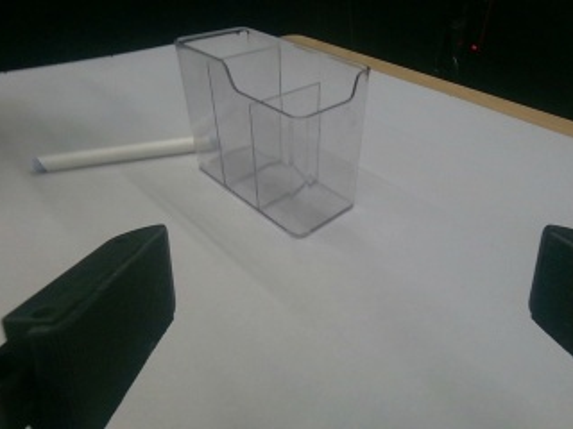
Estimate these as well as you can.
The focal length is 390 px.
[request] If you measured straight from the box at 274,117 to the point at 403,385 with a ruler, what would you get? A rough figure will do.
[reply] About 15 cm
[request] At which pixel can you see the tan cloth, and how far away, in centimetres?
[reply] I'd need a view that shows the tan cloth, and this one doesn't.
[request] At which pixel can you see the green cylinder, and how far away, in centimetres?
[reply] No green cylinder in view, so I can't say.
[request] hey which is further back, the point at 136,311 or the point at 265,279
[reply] The point at 265,279
